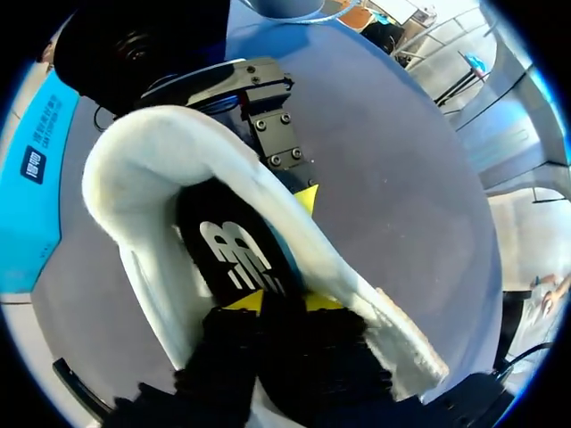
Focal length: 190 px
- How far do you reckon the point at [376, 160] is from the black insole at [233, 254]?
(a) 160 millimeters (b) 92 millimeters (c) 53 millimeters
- (a) 160 millimeters
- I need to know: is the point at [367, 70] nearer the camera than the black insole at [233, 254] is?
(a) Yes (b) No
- (b) No
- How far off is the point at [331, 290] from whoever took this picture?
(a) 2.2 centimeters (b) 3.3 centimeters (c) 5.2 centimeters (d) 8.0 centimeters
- (d) 8.0 centimeters
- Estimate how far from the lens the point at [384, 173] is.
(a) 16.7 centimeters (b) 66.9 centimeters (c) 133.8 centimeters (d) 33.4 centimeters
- (a) 16.7 centimeters
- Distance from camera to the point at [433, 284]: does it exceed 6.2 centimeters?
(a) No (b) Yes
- (b) Yes
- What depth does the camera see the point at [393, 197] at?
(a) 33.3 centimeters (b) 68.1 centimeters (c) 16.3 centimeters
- (c) 16.3 centimeters
